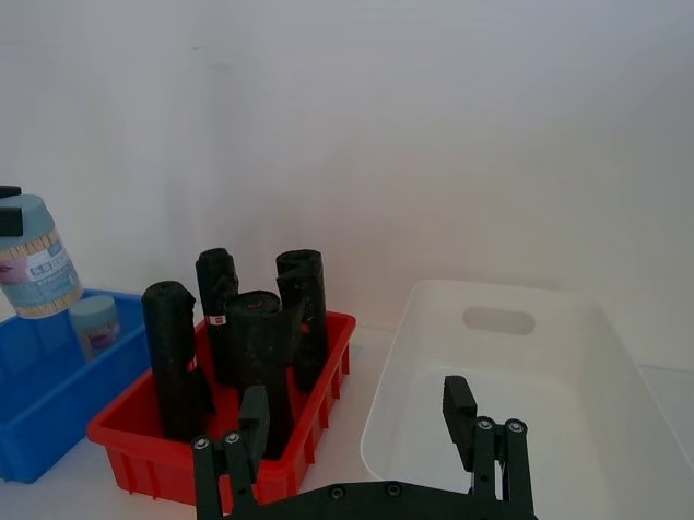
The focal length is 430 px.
the spot at x=350, y=233-the spot at x=599, y=491 closer to camera: the spot at x=599, y=491
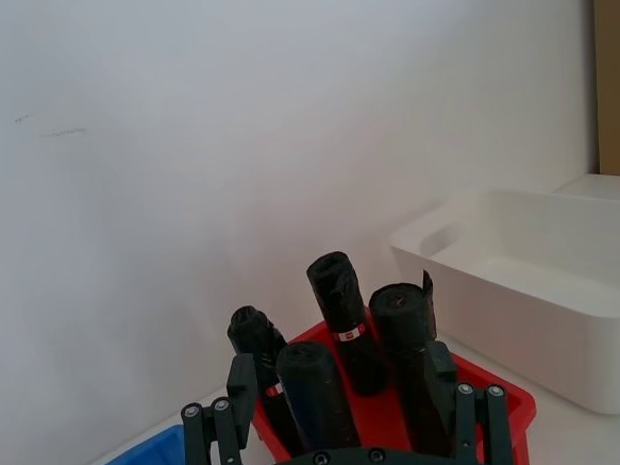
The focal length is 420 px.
the spot at x=383, y=237-the spot at x=36, y=328 closer to camera: the spot at x=36, y=328
